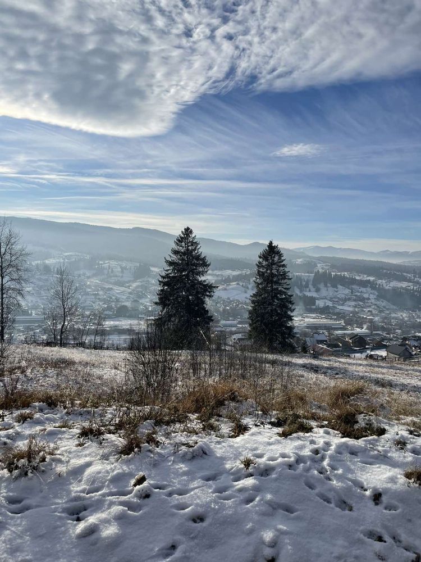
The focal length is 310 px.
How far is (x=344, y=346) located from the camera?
56656mm

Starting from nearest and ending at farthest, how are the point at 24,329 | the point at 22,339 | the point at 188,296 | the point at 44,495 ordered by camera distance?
the point at 44,495, the point at 188,296, the point at 22,339, the point at 24,329

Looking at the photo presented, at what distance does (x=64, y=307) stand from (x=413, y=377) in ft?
90.5

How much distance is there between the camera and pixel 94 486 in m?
3.47

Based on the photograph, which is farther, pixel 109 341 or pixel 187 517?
pixel 109 341

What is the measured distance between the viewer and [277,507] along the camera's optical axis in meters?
3.32

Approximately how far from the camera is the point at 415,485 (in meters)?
3.67

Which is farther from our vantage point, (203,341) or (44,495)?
(203,341)

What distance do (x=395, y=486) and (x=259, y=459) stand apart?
1.60 metres

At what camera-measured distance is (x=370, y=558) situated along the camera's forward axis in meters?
2.82

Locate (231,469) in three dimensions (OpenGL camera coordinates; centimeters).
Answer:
(27, -238, -389)

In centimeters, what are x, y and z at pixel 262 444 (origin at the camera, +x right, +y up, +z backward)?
(77, -239, -451)

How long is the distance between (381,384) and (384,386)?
0.77 meters

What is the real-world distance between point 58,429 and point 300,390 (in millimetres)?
6618

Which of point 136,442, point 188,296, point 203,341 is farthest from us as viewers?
point 188,296

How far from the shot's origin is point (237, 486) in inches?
139

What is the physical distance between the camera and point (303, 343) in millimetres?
32188

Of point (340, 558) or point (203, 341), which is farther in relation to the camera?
point (203, 341)

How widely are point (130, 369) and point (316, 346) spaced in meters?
39.3

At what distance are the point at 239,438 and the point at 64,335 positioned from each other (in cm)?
3516

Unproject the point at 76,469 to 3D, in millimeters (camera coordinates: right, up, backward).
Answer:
(-1620, -2279, -3727)

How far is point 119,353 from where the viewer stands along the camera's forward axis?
22.3 m

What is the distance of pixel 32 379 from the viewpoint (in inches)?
461
